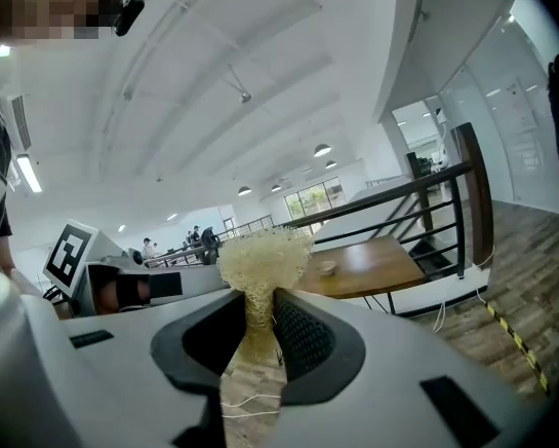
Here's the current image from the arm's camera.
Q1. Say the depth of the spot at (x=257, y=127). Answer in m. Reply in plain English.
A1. I'd say 4.11 m.

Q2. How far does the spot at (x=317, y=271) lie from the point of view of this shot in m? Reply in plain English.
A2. About 0.94 m from the camera.

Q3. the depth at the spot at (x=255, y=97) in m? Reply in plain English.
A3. I'd estimate 2.91 m.

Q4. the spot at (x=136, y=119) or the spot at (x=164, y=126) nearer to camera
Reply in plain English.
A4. The spot at (x=136, y=119), it seems.

